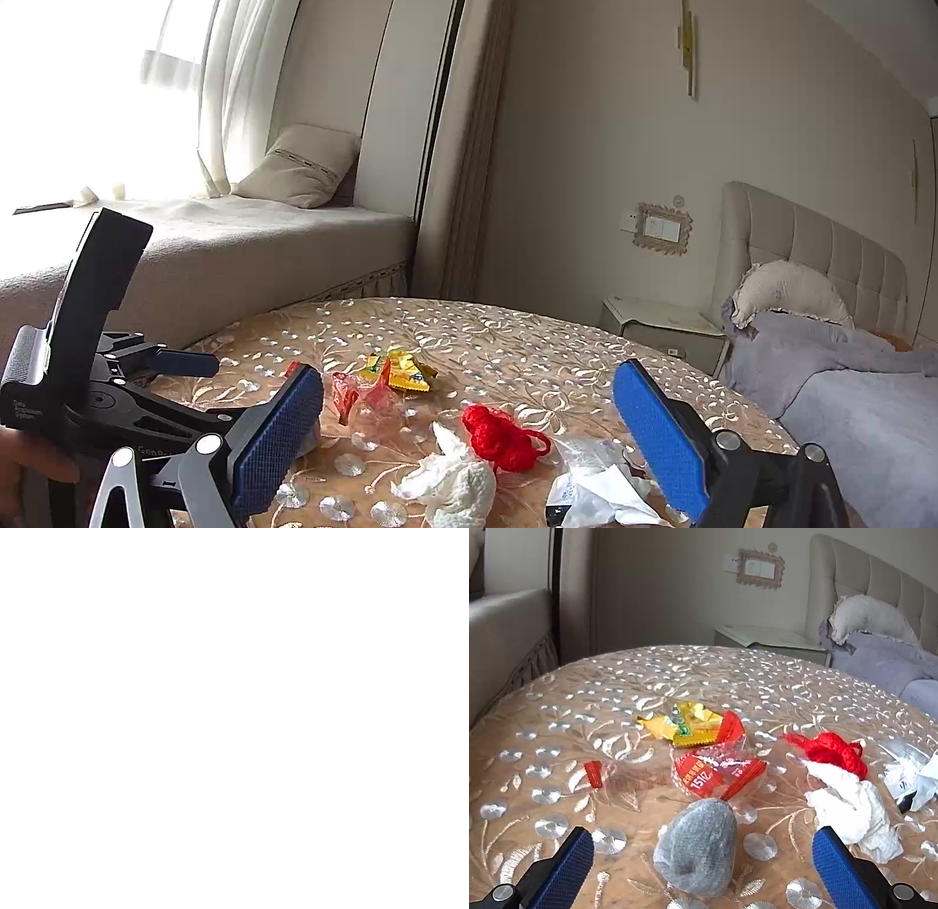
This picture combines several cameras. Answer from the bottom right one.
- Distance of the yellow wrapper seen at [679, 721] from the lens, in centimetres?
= 27.3
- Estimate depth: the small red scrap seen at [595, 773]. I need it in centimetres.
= 21.3
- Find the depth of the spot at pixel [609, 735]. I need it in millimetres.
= 293
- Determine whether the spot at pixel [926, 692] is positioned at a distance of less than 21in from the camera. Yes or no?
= no
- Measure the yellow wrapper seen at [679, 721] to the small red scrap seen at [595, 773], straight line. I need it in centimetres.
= 9.2
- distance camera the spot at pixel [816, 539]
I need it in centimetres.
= 136.9
